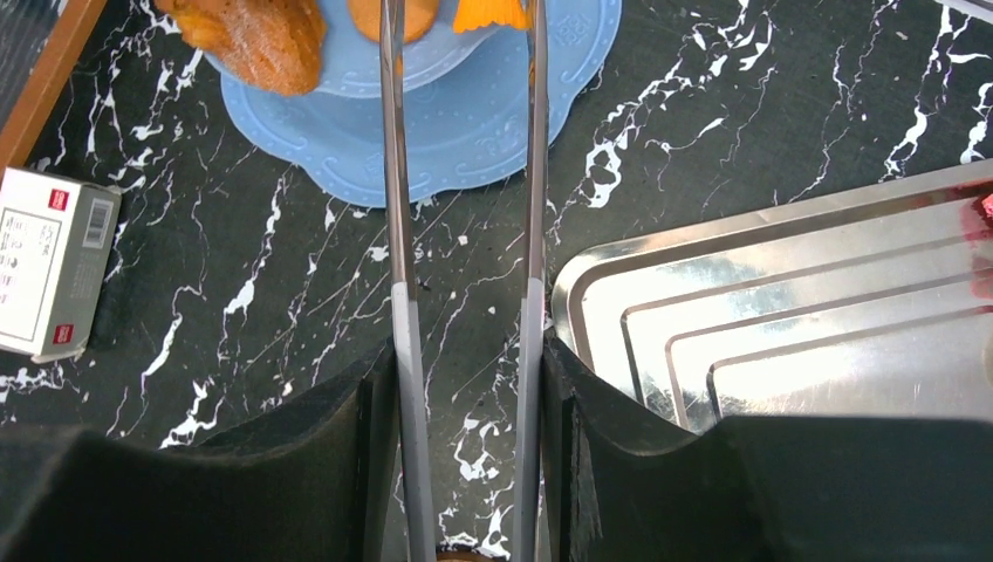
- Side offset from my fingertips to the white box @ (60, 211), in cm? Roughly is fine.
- About 26 cm to the left.
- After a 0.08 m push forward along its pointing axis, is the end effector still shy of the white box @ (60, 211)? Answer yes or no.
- yes
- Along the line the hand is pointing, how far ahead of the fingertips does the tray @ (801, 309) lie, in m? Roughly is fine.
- Approximately 0.10 m.
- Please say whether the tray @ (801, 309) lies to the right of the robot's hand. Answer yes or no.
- yes
